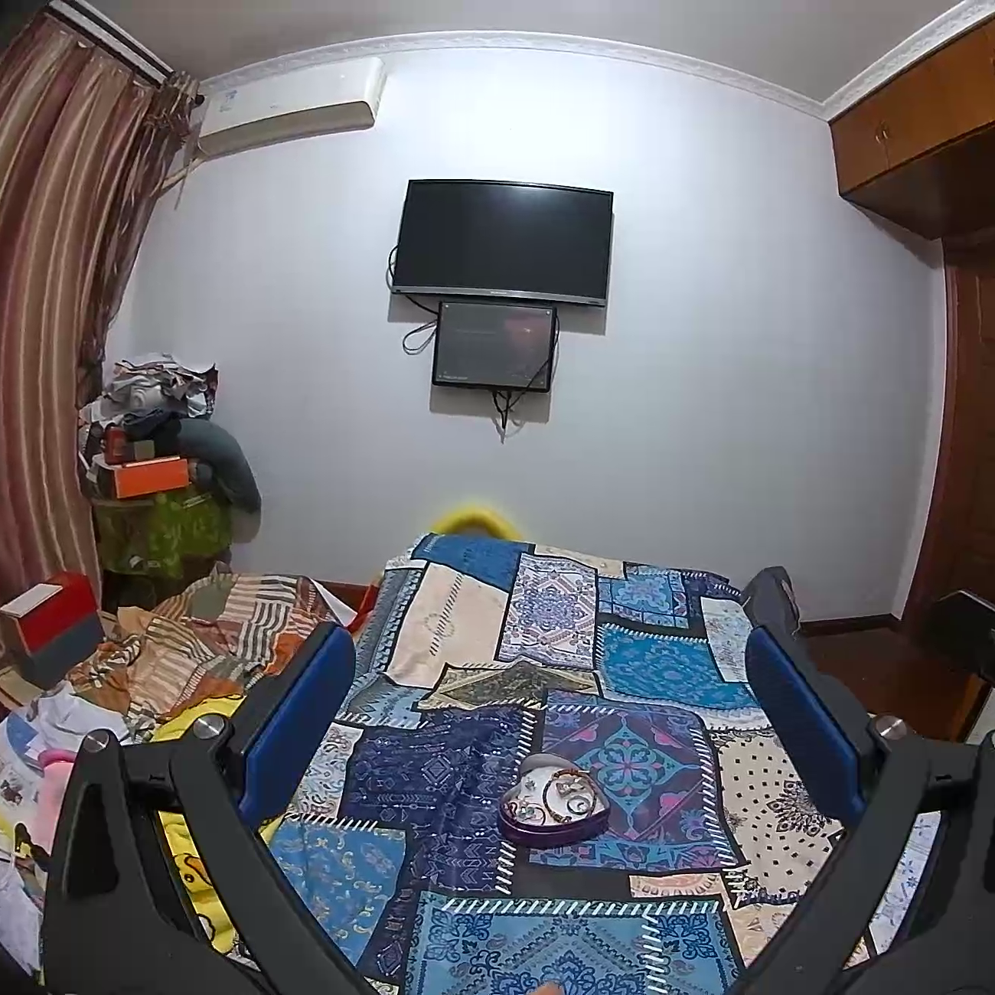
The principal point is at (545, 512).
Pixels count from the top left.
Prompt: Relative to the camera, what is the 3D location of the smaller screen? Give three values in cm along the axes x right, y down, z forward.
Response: (-17.9, -47.5, 147.4)

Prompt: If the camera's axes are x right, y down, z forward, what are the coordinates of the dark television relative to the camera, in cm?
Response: (-16.4, -84.0, 140.6)

